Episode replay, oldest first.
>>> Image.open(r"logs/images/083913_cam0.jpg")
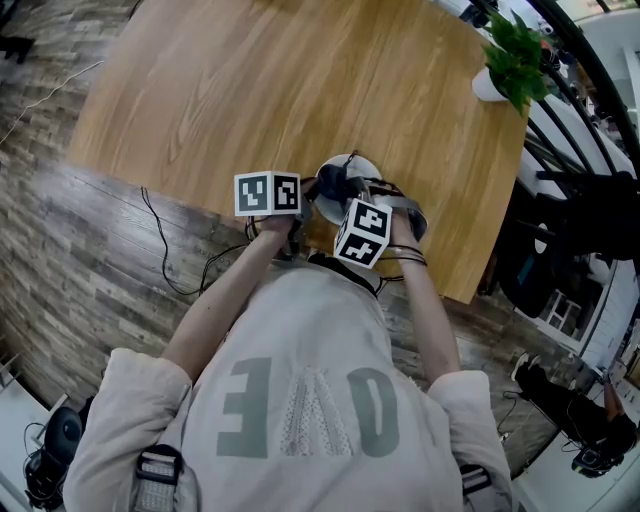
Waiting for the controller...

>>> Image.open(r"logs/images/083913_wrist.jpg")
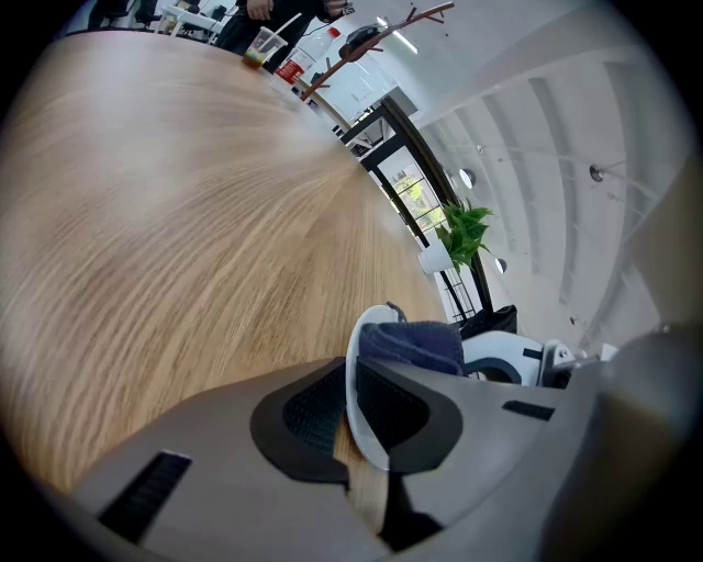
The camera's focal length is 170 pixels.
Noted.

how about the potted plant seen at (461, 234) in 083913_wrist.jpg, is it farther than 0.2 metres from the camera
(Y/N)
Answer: Y
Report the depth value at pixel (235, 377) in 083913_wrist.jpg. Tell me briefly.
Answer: 0.059 metres, roughly.
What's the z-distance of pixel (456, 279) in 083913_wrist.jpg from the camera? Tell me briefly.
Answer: Maybe 5.490 metres.
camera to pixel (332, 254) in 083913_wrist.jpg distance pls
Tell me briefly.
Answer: Depth: 0.157 metres.
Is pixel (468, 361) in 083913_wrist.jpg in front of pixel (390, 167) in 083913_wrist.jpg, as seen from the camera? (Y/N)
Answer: Y
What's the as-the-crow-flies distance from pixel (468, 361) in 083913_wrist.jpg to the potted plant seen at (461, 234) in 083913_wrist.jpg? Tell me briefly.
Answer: I'd say 0.443 metres.
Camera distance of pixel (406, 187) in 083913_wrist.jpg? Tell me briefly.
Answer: 5.173 metres or so.
